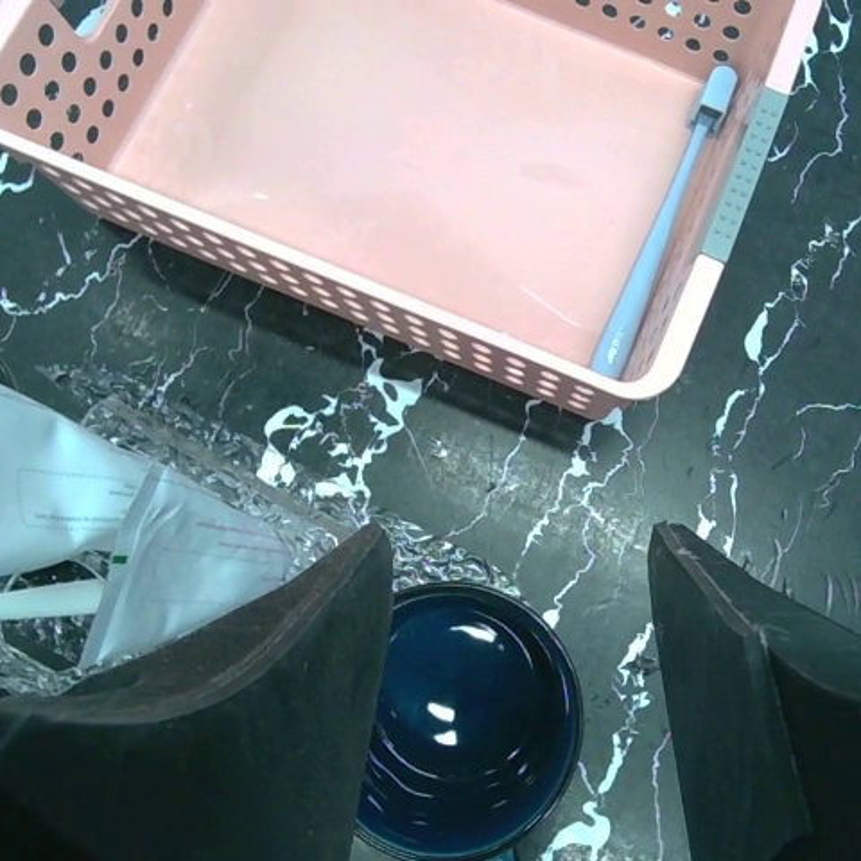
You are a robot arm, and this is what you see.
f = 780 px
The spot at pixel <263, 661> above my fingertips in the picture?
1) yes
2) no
2
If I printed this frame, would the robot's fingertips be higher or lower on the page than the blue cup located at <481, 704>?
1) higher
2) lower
1
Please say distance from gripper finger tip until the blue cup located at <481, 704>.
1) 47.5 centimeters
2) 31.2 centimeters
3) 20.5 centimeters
3
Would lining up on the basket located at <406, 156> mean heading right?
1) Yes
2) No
2
